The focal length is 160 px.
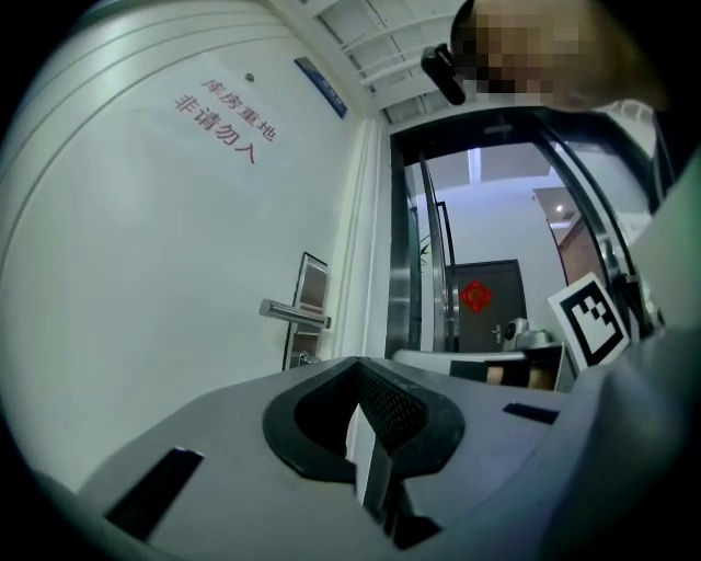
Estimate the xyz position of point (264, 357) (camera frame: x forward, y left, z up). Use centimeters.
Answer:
(22.8, 13.8, -12.4)

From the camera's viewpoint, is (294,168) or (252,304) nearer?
(252,304)

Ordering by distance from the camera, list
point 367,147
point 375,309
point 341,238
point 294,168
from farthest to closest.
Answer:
point 367,147, point 375,309, point 341,238, point 294,168

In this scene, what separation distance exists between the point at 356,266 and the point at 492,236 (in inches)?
155.62

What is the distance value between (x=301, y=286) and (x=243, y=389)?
9.70 inches

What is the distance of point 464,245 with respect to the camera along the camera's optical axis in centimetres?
307.1

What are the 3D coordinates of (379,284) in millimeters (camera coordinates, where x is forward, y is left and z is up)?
(535, -90, -16)

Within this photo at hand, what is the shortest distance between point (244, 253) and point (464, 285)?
3.654 meters

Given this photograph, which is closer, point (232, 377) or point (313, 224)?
point (232, 377)

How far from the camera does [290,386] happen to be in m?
0.067

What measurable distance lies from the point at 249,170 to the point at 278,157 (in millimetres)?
81

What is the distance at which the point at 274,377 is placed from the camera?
7.3 cm

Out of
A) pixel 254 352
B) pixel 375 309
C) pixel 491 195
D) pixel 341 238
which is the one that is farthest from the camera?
pixel 491 195

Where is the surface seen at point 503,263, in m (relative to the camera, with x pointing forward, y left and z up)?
(2.673, -3.091, 0.327)

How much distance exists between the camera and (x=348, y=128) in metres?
0.514

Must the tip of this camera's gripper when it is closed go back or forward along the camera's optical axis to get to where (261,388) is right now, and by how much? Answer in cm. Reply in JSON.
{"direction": "back", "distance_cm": 4.8}

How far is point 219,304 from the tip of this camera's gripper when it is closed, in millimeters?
198

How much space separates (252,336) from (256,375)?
6.2cm

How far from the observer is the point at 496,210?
2888 millimetres

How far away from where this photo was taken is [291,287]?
0.287 m

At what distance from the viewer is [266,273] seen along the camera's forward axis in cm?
24.8

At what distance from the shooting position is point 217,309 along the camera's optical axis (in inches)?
7.08

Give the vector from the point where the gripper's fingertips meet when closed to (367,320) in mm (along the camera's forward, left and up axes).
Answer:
(285, -30, -47)

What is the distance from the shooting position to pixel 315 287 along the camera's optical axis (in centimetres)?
32.7

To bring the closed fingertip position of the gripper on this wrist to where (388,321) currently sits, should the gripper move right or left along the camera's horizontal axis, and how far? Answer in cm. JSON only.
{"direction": "right", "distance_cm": 12.5}

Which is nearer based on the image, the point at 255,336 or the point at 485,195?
the point at 255,336

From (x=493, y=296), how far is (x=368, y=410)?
12.264 feet
